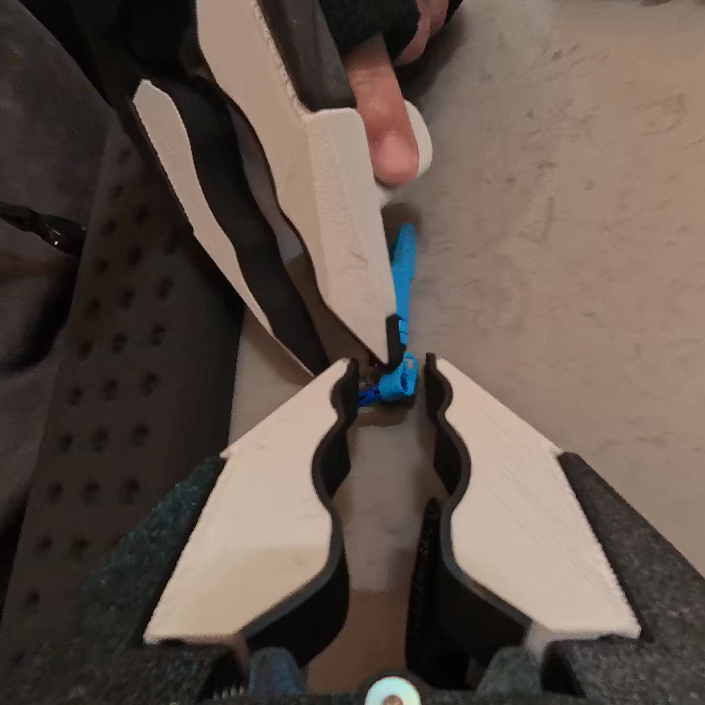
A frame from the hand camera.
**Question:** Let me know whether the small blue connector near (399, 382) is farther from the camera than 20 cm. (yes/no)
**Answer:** No

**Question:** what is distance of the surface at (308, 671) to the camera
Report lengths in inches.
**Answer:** 5.5 in

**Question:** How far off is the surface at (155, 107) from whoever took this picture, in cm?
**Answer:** 15.5 cm

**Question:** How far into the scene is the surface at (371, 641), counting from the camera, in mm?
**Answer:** 132 mm

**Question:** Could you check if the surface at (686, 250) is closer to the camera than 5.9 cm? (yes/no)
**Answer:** No

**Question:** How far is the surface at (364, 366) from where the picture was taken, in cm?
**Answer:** 16.8 cm

